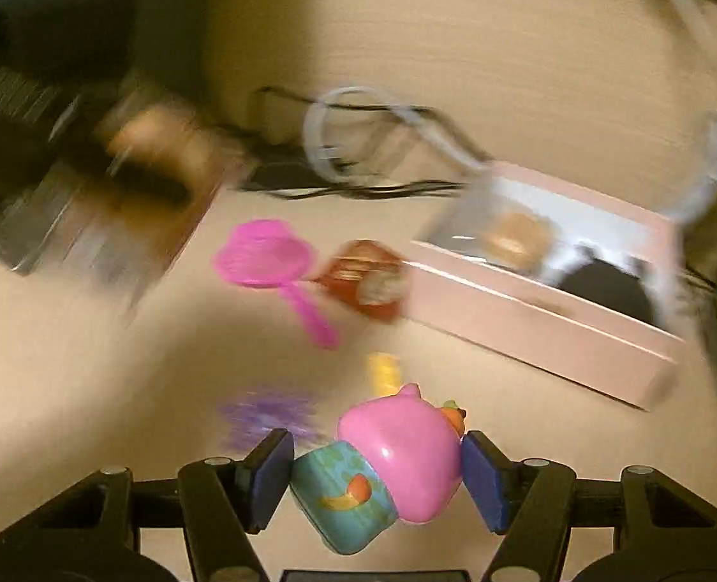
Which of the pink tray located at x=547, y=304 and the toy located at x=390, y=470 is at the front, depth-wise?
the toy
Between the worktop located at x=18, y=393 and the pink spoon located at x=268, y=259, how much farther out is the latter?
approximately 10.7 centimetres
Need depth of pixel x=594, y=352 from the camera.
approximately 29.8 centimetres
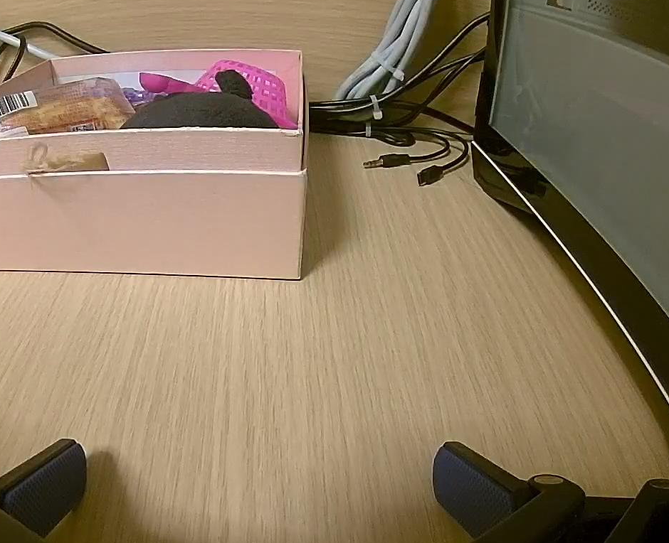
Which of pixel x=81, y=475 and pixel x=337, y=232 is at the front, depth-wise?
pixel x=81, y=475
Between pixel x=119, y=309 and pixel x=434, y=6, how much farther out is the latter?
approximately 12.6 centimetres
Need depth of the pink box located at x=109, y=218 from the camera.
approximately 21.1 centimetres
